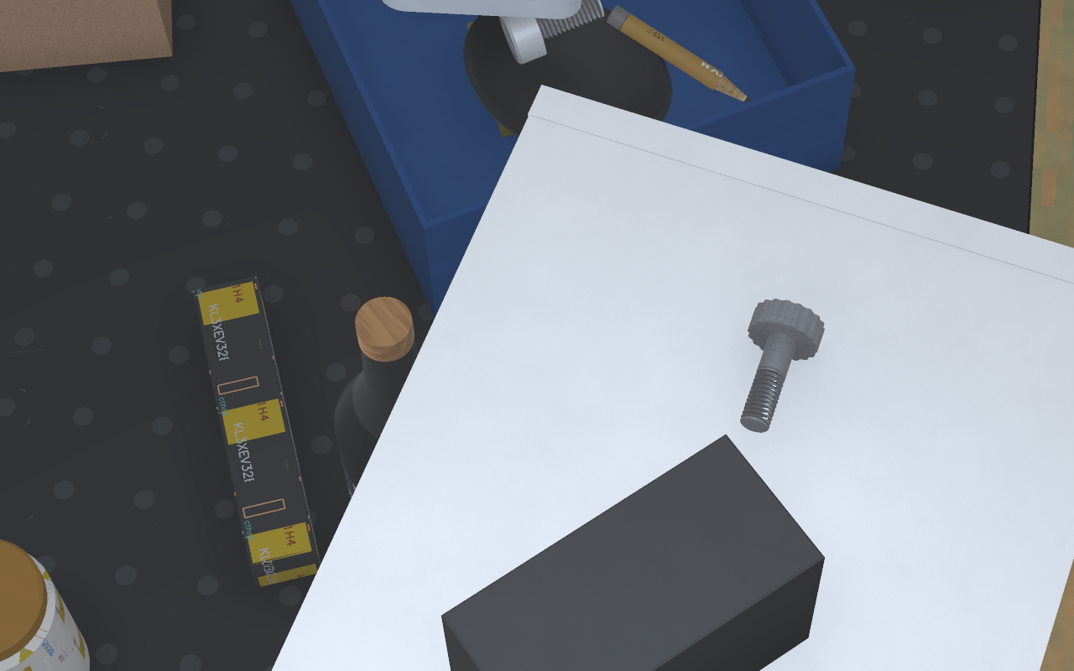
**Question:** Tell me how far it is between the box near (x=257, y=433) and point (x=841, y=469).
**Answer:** 0.65 meters

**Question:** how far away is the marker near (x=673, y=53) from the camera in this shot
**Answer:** 1.60 meters

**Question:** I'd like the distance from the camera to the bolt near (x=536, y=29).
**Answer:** 1.57 meters

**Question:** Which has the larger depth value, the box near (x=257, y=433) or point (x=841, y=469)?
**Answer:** the box near (x=257, y=433)

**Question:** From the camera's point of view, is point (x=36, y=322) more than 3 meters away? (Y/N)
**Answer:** N

